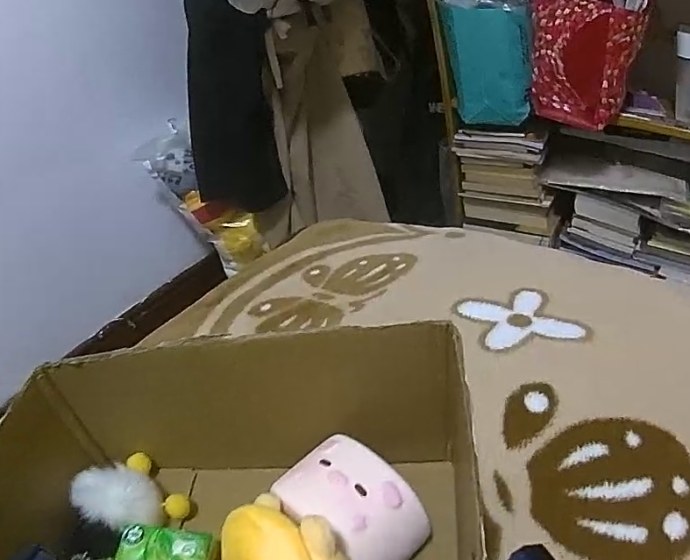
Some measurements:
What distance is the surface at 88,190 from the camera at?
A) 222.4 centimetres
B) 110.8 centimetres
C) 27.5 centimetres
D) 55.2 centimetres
B
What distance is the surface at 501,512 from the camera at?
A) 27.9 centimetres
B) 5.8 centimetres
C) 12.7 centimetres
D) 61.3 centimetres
A
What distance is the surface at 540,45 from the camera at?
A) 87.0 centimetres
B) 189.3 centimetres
A
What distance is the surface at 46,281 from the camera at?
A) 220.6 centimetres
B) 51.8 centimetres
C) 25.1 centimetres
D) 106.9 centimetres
D
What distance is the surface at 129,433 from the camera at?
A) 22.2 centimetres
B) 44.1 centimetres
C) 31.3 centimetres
C
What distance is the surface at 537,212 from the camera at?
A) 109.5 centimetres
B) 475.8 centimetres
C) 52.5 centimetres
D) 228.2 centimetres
A
